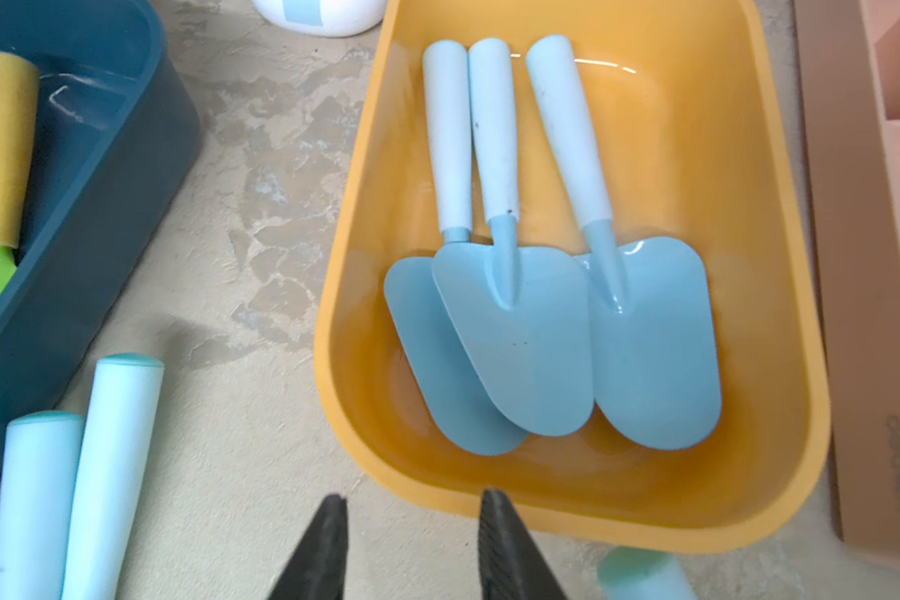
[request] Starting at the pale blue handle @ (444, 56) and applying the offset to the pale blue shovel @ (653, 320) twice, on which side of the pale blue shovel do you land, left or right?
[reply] Right.
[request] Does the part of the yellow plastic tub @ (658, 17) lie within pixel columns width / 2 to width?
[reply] Yes.
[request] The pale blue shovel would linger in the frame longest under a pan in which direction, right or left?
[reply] Right.
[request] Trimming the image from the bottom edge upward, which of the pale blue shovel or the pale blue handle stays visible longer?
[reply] The pale blue handle.
